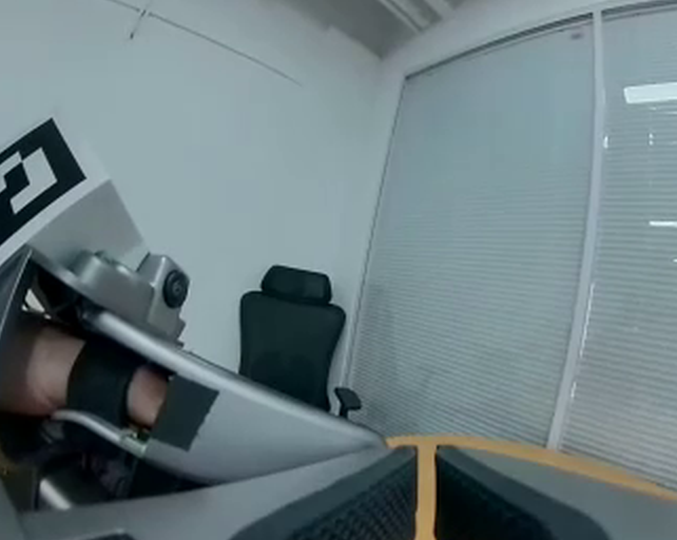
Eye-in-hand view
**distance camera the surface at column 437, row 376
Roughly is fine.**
1.2 m

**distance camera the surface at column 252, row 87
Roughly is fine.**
1.6 m

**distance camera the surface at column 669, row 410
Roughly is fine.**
0.5 m

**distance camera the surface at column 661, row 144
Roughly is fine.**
0.6 m

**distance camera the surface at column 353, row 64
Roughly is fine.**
1.8 m

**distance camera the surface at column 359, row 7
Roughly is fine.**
1.8 m

